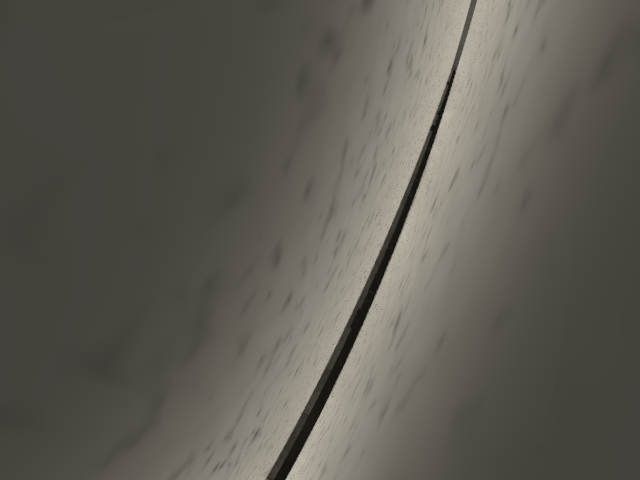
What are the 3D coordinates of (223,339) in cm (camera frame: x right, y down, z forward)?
(-6.4, 6.5, 19.6)

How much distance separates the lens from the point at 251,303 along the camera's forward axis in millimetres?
222

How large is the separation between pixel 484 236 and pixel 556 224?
81mm

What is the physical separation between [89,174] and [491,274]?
149mm

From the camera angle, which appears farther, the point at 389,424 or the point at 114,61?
the point at 389,424

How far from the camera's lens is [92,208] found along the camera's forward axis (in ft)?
0.23

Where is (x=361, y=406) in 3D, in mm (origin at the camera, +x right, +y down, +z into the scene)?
(48, 191, 330)

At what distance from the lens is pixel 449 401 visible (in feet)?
0.34

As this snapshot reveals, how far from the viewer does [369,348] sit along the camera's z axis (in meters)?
0.64

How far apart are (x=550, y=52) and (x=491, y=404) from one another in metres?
0.17

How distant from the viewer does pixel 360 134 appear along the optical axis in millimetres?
330

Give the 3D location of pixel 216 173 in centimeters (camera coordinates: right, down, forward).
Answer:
(-4.2, -2.7, 12.2)

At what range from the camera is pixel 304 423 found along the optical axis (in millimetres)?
1977

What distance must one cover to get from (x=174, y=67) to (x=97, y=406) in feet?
0.41

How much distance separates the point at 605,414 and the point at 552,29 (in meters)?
0.18

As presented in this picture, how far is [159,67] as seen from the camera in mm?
72

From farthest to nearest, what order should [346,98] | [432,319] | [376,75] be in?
[376,75] > [346,98] > [432,319]

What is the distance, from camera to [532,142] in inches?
4.76

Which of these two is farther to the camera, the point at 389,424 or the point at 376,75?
the point at 376,75

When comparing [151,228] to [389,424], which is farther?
[389,424]

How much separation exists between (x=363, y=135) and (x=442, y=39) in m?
0.92

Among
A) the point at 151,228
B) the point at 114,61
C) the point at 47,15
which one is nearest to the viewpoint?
the point at 47,15

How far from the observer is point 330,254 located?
0.45 metres
